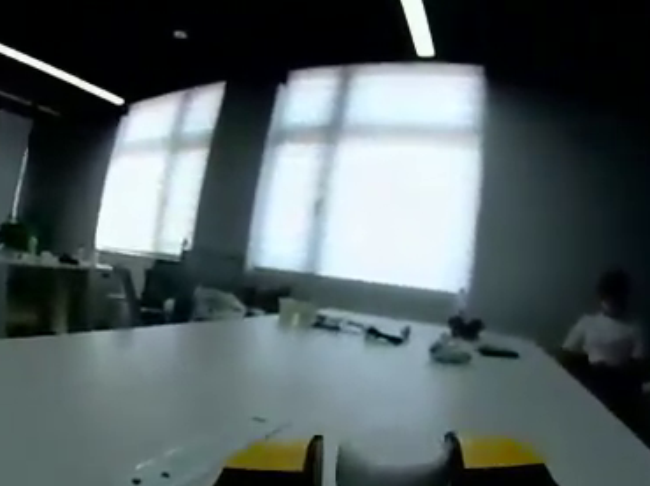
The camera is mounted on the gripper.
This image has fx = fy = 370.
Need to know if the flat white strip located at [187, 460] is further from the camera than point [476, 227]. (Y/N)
N
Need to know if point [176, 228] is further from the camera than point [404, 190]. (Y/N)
Y
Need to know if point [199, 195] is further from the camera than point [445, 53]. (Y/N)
Y
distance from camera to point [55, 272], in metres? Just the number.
2.66
